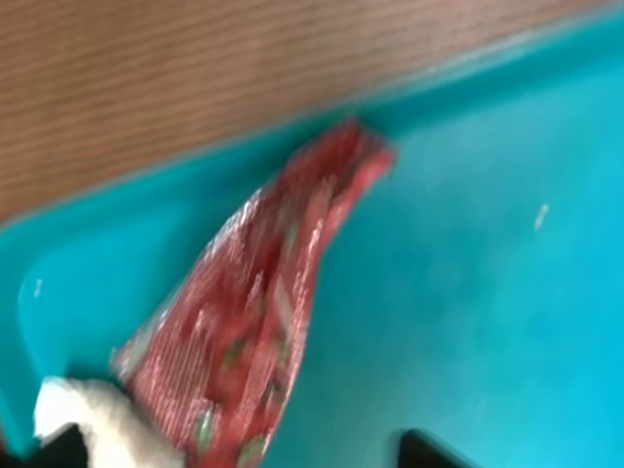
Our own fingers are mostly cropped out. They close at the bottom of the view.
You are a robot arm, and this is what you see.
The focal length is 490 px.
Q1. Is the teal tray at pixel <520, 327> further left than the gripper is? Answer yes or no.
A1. No

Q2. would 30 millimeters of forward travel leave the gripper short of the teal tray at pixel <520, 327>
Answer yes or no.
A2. Yes

